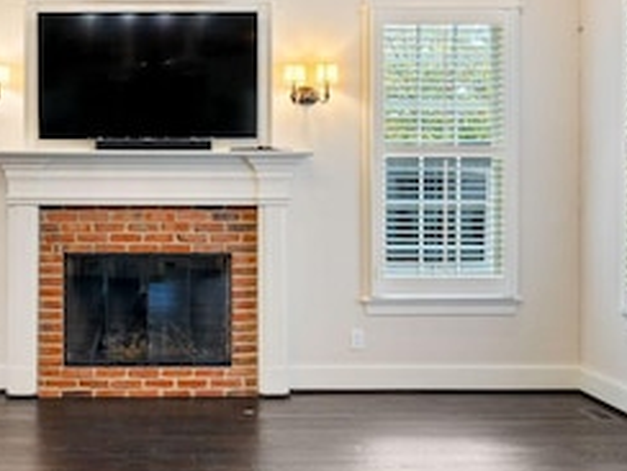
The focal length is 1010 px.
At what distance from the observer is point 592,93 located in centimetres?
640

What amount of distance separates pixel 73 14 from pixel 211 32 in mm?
864

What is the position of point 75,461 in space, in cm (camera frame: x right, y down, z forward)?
(-111, 105, 474)

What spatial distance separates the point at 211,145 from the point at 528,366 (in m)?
2.37

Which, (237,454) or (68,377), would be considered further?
(68,377)

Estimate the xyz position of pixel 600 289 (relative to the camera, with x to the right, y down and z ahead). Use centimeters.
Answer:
(166, 29, 641)

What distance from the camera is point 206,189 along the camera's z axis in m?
6.15

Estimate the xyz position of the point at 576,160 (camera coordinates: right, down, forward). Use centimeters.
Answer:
(160, -48, 659)

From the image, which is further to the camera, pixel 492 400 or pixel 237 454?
pixel 492 400

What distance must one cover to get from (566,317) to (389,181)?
4.53ft

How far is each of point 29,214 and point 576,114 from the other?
344 cm

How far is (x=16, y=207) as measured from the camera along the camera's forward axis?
5.98 metres

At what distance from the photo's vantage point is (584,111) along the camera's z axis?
6.51m

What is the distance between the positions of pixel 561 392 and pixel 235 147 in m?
2.48

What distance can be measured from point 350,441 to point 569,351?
198 cm

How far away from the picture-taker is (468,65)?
6.44 m

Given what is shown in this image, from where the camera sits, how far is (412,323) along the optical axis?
21.4 ft

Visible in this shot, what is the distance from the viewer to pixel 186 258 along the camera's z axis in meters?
6.23

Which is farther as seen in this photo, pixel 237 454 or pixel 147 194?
pixel 147 194

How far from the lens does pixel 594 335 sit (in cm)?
650

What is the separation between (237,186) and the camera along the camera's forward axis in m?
6.18
